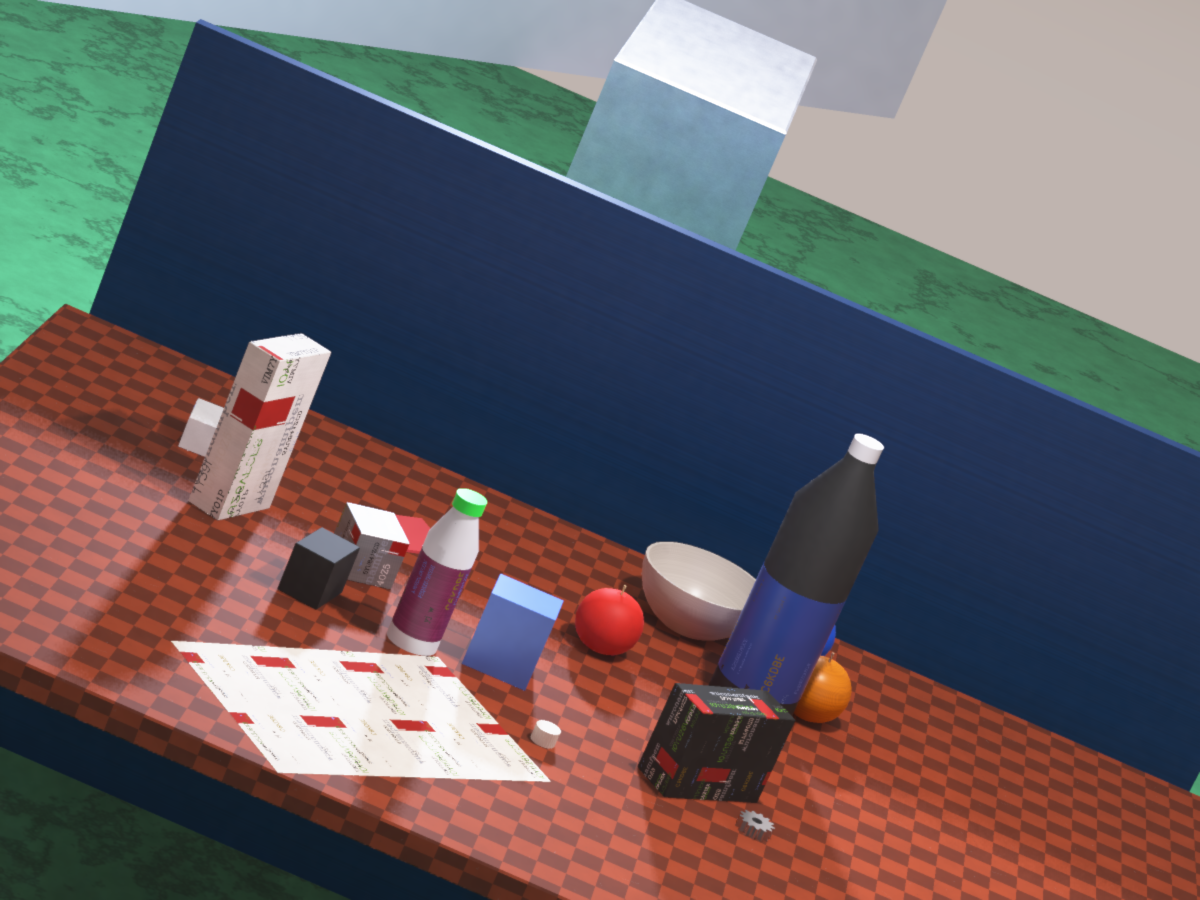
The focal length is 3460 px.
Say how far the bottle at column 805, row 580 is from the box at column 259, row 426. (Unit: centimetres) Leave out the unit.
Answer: 55
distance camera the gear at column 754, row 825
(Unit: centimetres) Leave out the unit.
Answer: 317
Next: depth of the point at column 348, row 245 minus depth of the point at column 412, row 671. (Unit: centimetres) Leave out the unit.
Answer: 67
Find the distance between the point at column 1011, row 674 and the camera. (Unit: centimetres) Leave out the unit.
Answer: 392
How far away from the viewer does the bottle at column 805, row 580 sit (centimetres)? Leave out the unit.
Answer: 333
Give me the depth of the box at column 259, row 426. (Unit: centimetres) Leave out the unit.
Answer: 332
